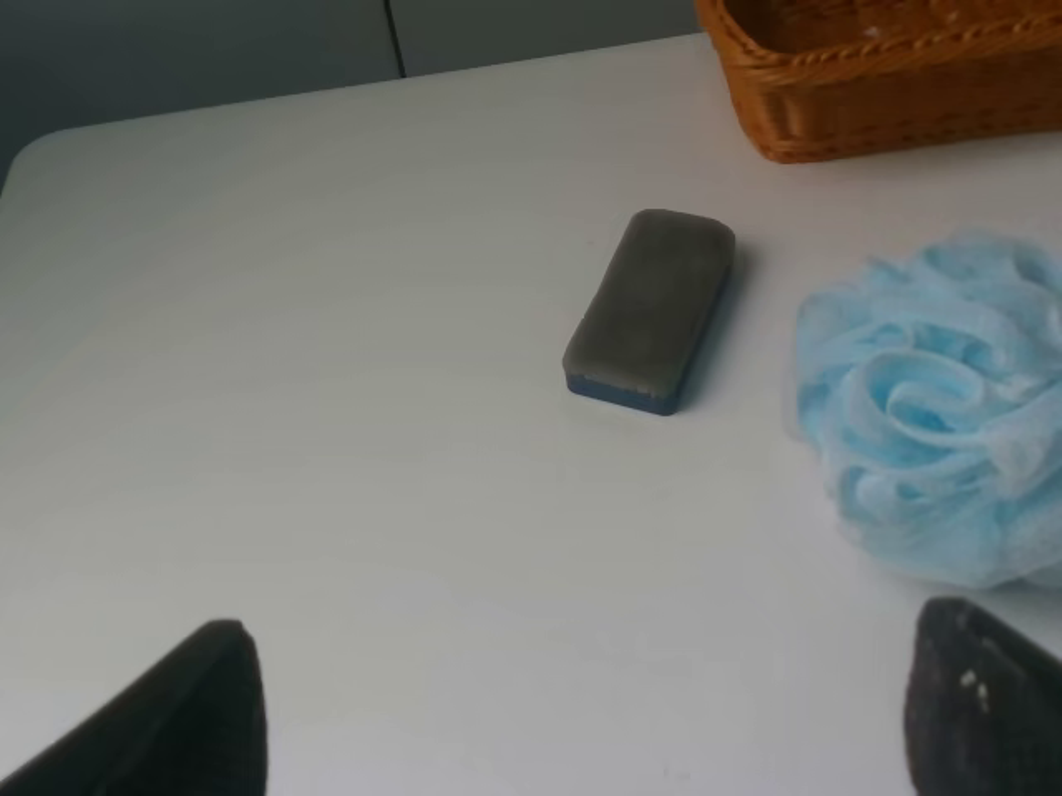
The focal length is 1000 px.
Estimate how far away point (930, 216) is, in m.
0.53
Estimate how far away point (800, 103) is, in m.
0.52
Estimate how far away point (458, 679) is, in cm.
40.4
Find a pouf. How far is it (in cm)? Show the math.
Pixel: (931, 417)
Edges: (928, 246), (928, 577)
Apparent size = 577 - 246 = 331 px
Real size: about 12.2 cm
Depth = focal length * real size / apparent size = 1000 * 12.2 / 331 = 36.9 cm
